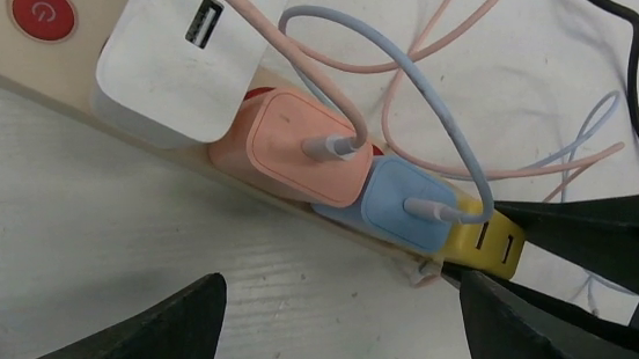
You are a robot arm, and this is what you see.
[request] hey, in this photo is the white charger seen at (x=180, y=59) on the left or right side of the beige power strip seen at (x=51, y=73)?
[reply] right
[request] Quick check: if the gripper pushes 6 centimetres straight ahead, do the fingertips go beyond the beige power strip seen at (x=51, y=73)?
[reply] yes
